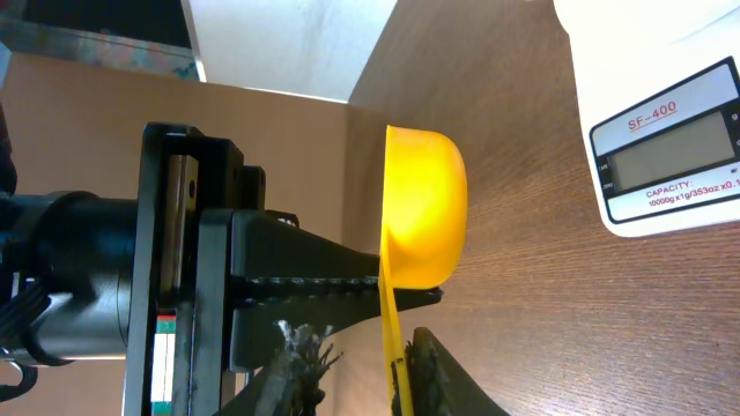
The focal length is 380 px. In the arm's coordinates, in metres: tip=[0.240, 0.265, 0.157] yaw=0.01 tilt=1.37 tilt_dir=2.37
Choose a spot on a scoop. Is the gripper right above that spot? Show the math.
Scoop: pixel (424, 208)
Going straight down, the gripper lands: right of the picture
Offset right in the picture ≈ 0.003 m
Offset up in the picture ≈ 0.037 m
Picture right, in the arm's axes = (cos(yaw), sin(yaw)) = (cos(0.01), sin(0.01)) = (1.000, 0.010)
Picture up, in the arm's axes = (-sin(yaw), cos(yaw)) = (-0.010, 1.000)
Move = offset right * picture right + offset up * picture up = 0.003 * (1.000, 0.010) + 0.037 * (-0.010, 1.000) = (0.003, 0.037) m
Target = tip + move = (0.240, 0.265) + (0.003, 0.037) = (0.243, 0.302) m
Distance to move = sqrt(0.003^2 + 0.037^2) = 0.037 m
Lined up (within 0.02 m)? 0.037 >= 0.02, so no
